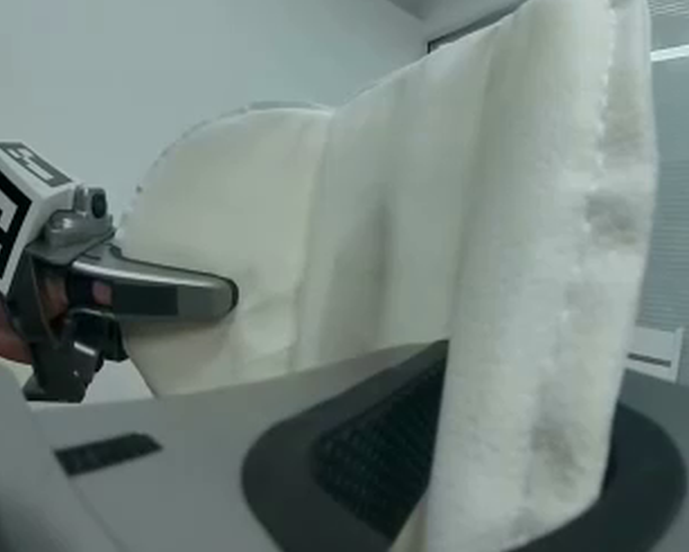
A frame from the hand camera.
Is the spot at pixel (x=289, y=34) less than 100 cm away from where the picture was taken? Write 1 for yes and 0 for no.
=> 0
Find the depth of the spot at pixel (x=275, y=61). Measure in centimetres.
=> 154.8 cm
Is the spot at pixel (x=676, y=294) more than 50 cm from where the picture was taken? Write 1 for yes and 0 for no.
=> 1
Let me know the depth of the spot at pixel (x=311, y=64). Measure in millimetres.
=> 1619 mm
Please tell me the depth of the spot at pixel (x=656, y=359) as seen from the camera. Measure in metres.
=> 0.895 m
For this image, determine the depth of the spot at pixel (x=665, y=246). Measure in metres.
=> 0.862 m
